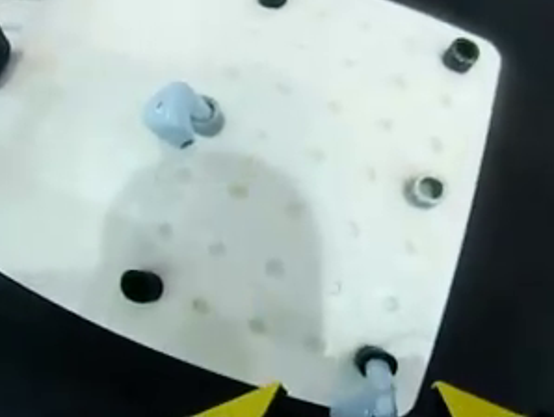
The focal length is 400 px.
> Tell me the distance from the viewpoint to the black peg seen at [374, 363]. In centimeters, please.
approximately 11.3 cm
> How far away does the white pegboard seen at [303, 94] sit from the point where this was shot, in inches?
approximately 5.5 in
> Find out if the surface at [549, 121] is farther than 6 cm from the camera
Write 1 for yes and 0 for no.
1
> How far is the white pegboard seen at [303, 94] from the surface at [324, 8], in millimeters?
approximately 42 mm
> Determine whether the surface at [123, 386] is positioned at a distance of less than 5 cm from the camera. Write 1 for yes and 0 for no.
0
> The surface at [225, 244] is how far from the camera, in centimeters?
approximately 13.0 cm
